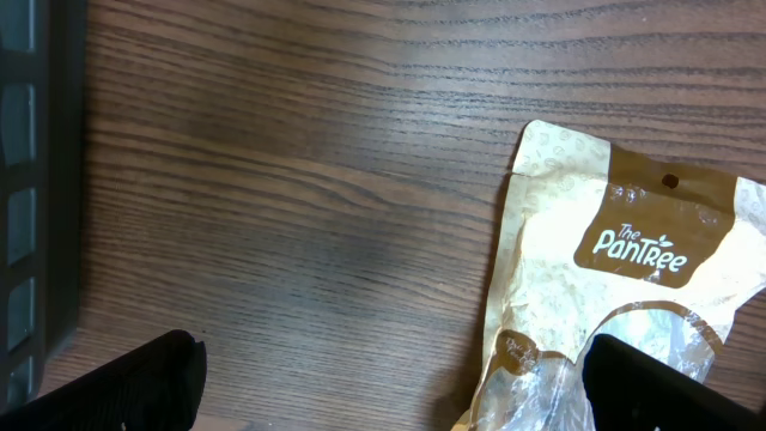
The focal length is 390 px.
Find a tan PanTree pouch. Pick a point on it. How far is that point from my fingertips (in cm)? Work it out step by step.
Where the fingertips would meet: at (380, 353), depth ≈ 9.5 cm
Tan PanTree pouch: at (631, 249), depth ≈ 19.4 cm
Forward = object depth − fingertip depth = 19.4 − 9.5 = 9.9 cm
Right of the fingertips ≈ 12.5 cm
Down from the fingertips ≈ -1.7 cm
Total distance = √(forward² + right² + down²) = √(9.9² + 12.5² + (-1.7)²) = 16.0 cm
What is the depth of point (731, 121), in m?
0.192
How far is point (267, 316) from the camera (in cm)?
21.2
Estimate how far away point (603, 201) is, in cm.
18.6
